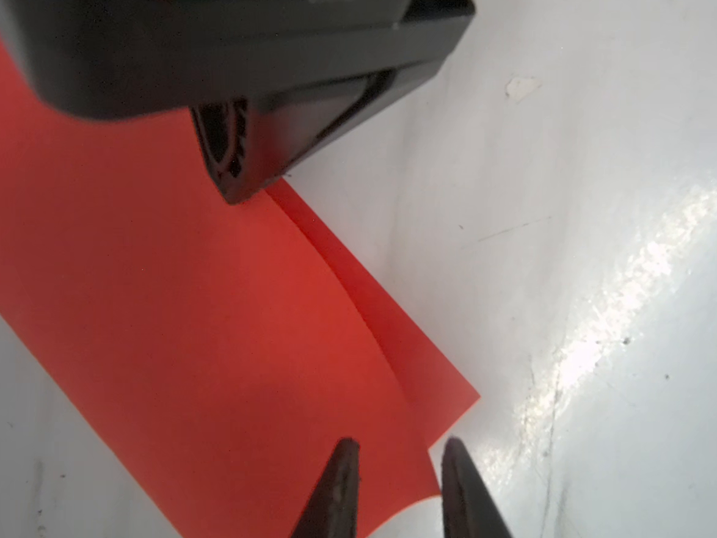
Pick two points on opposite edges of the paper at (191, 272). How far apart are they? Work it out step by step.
Actual size ≈ 10.3 cm
Edges: (58, 385), (292, 189)
Apparent size = sqrt((292 - 58)^2 + (385 - 189)^2) = 305 px
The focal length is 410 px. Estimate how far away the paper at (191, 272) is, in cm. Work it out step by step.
Distance from the camera = focal length * actual size / apparent size = 410 * 10.3 / 305 = 13.8 cm
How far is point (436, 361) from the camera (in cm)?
13.2
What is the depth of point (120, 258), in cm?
13.8
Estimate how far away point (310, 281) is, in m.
0.134
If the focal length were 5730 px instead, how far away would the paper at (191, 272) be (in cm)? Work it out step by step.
Distance from the camera = focal length * actual size / apparent size = 5730 * 10.3 / 305 = 193.5 cm
